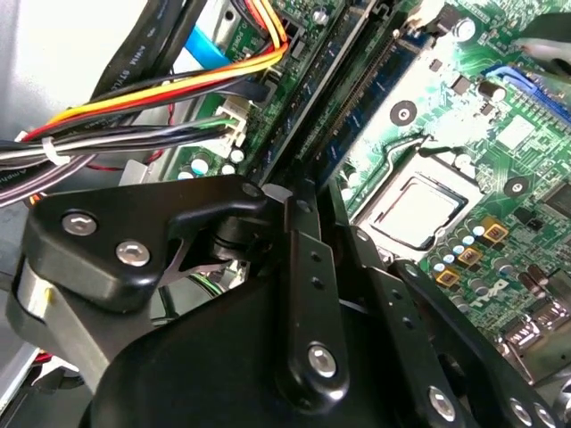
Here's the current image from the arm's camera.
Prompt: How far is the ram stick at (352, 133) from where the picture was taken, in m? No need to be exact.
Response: 0.14 meters

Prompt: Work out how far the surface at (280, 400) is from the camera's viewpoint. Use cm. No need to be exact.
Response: 6 centimeters

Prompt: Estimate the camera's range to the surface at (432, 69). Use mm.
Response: 147 millimeters

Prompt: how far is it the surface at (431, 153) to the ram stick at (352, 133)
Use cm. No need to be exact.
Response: 5 centimeters

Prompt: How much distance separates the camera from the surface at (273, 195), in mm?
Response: 125 millimeters

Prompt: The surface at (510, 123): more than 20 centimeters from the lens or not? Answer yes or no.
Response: no

